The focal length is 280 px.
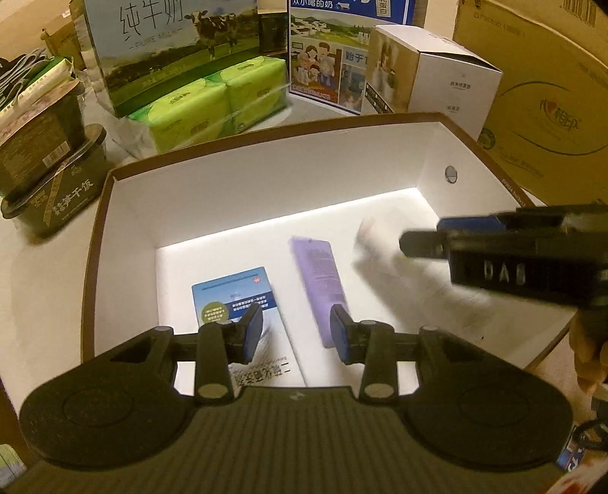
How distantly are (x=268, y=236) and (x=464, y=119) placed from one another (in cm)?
28.6

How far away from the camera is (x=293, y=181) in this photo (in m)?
0.281

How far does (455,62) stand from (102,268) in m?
0.380

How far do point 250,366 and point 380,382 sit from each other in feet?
0.473

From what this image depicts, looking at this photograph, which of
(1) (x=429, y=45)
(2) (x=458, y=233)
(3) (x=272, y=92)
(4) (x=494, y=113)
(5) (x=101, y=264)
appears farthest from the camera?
(3) (x=272, y=92)

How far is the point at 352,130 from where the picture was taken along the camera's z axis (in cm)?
25.1

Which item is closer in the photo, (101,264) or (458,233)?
(458,233)

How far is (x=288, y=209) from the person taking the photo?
313mm

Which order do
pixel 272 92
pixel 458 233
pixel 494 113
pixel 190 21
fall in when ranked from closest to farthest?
1. pixel 458 233
2. pixel 190 21
3. pixel 494 113
4. pixel 272 92

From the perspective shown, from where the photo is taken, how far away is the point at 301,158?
0.261 meters

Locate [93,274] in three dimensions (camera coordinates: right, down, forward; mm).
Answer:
(-133, 22, 150)

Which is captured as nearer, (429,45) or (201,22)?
(429,45)

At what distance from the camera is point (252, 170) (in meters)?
0.254

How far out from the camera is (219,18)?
322 millimetres

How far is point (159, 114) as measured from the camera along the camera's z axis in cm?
30.7

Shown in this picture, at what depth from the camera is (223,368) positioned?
0.071 metres

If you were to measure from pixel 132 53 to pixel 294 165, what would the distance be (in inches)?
10.71

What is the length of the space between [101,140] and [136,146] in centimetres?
5.8

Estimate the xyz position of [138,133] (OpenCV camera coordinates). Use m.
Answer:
(-0.216, -0.146, 0.324)

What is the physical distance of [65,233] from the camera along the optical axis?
31.2cm

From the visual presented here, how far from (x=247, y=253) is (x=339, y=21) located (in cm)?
39.1

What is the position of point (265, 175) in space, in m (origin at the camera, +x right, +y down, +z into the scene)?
(-0.030, -0.062, 0.264)

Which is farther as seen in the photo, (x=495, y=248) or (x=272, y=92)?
(x=272, y=92)
